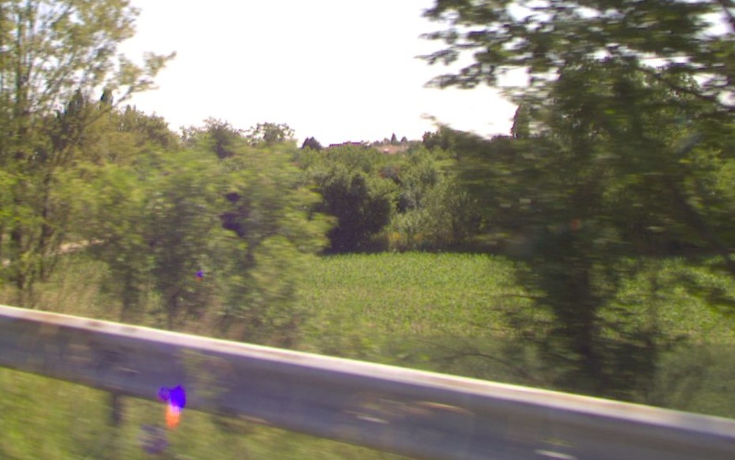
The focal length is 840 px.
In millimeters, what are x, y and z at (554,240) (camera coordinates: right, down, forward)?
(1536, 71, 7437)

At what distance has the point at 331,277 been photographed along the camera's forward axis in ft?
137

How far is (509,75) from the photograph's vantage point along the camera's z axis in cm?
978

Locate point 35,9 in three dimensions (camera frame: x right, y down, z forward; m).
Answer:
(-4.89, -3.11, 11.59)

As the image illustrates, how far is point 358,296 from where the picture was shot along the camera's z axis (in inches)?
1422

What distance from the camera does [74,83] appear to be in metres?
15.0

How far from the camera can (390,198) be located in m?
54.9

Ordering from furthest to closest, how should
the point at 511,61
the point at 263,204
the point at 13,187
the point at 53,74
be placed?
the point at 53,74 > the point at 13,187 > the point at 511,61 > the point at 263,204

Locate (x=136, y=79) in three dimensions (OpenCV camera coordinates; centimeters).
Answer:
(-349, -217, 1221)

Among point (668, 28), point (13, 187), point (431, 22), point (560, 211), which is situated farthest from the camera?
point (13, 187)

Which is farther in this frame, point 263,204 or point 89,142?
point 89,142

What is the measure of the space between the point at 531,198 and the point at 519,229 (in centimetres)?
38

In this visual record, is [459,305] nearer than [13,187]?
No

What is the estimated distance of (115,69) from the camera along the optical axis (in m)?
12.6

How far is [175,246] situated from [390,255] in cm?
4229

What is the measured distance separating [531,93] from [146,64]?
22.0ft

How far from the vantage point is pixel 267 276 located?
841 cm

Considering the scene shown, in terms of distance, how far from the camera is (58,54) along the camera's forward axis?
14.4 meters

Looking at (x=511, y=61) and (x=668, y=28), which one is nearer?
(x=668, y=28)

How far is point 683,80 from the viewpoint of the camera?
967cm

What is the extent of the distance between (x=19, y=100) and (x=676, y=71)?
8710 millimetres

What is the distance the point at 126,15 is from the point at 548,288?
27.1 ft

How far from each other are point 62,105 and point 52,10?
2.31 m
